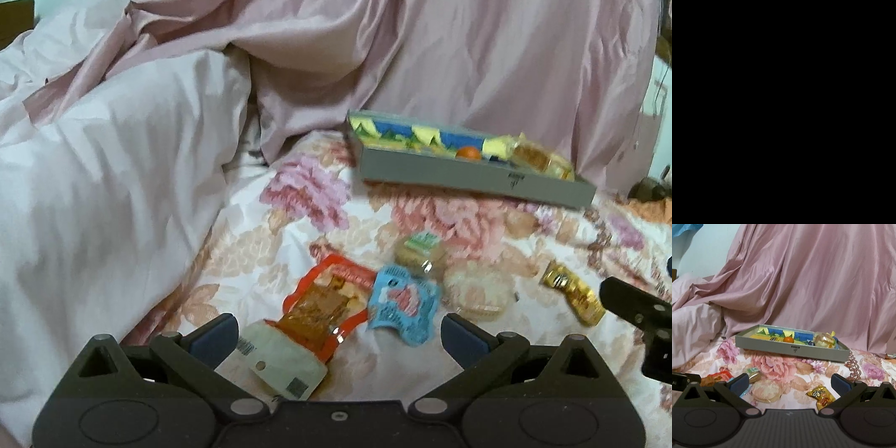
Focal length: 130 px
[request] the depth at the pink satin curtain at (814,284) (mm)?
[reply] 637 mm
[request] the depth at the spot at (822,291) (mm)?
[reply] 611 mm
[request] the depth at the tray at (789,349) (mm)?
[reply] 357 mm
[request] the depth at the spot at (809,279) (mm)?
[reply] 649 mm
